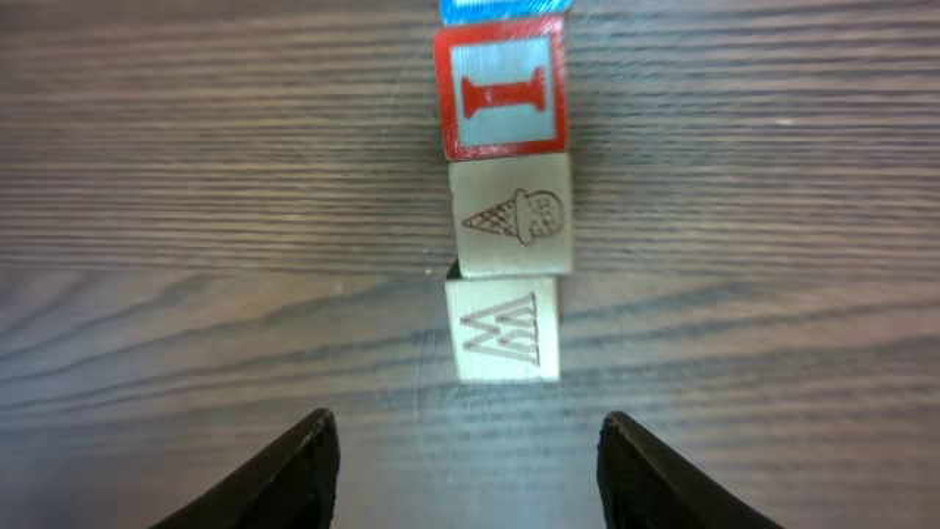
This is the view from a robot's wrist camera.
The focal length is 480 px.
[request] Is the red-faced block at (501, 59) within reach for the gripper fingertips if they can only go 45 mm in a straight line? Answer yes or no.
[reply] No
[request] Which way should the gripper move sideways to get away from the ice-cream block at (510, 191), left or right?
[reply] Left
[request] If the robot picked up the red-faced block at (501, 59) and carried it over to the ice-cream block at (510, 191), would it move up or down in the image?
[reply] Down
[request] Does moving the gripper forward 80 mm result in the fingertips stopping short of the ice-cream block at (510, 191)? Answer yes or no.
[reply] No
